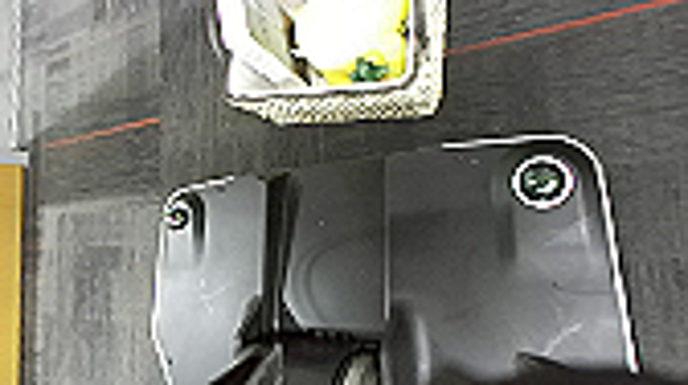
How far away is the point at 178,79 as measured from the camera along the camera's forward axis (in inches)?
39.71

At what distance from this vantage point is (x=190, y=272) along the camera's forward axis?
1.910 ft

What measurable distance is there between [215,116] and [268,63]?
14.31 inches

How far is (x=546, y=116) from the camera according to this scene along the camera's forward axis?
2.000ft

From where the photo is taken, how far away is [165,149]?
1.019 m

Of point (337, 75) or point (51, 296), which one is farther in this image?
point (51, 296)

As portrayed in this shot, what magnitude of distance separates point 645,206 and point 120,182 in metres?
1.268

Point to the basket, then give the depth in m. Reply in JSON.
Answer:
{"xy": [333, 63], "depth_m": 0.651}

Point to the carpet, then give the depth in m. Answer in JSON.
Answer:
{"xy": [554, 83], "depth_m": 0.605}

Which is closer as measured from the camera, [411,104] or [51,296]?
[411,104]

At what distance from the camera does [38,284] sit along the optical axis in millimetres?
1279

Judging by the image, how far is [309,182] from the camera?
55.3cm

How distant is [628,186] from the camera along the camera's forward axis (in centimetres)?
55.5

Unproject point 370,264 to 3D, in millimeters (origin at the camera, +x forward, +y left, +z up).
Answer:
(476, -49, -91)

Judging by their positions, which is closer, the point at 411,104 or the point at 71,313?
the point at 411,104

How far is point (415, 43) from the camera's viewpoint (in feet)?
1.760

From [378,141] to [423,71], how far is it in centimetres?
19.1

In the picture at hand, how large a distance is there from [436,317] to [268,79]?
1.859 ft

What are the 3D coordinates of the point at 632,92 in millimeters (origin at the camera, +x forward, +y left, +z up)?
(557, -469, 163)
